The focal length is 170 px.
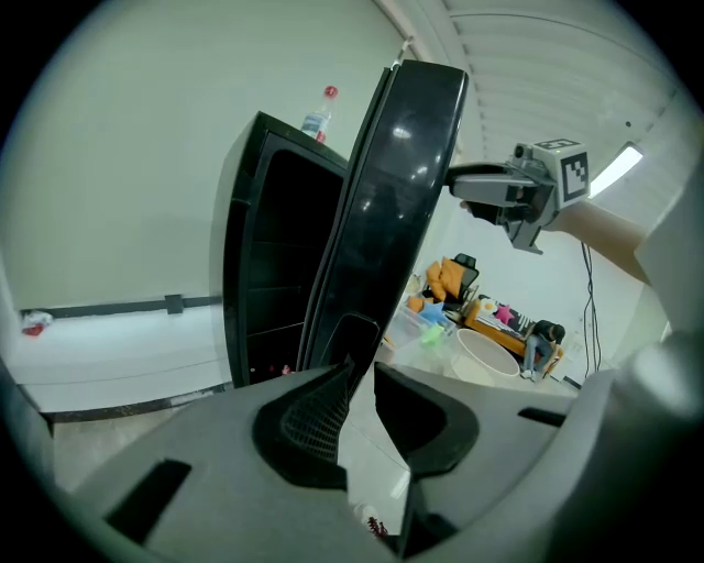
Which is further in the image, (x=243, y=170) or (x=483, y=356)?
(x=483, y=356)

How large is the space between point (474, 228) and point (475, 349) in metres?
2.268

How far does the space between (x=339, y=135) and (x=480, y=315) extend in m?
2.964

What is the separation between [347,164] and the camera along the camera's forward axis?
243 millimetres

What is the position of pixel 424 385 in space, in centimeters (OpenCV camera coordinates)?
(3.3, 5.2, 7.2)

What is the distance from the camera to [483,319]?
7.340ft

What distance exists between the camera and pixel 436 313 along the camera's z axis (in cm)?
181.1

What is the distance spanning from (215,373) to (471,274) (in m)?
2.820

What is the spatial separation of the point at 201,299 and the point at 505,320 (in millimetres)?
3704

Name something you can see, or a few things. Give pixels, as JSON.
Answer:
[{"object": "fridge door", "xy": [386, 209]}]

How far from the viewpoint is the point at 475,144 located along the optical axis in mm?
1687

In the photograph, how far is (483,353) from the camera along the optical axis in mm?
1293

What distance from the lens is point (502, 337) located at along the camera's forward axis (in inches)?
78.62

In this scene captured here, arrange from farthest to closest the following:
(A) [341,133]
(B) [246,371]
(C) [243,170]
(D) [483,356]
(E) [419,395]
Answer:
1. (D) [483,356]
2. (A) [341,133]
3. (B) [246,371]
4. (C) [243,170]
5. (E) [419,395]

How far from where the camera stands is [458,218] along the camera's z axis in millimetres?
2319

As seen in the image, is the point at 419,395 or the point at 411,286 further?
the point at 411,286

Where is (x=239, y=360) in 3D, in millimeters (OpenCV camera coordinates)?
(-212, 142, 246)

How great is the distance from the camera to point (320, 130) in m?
0.294
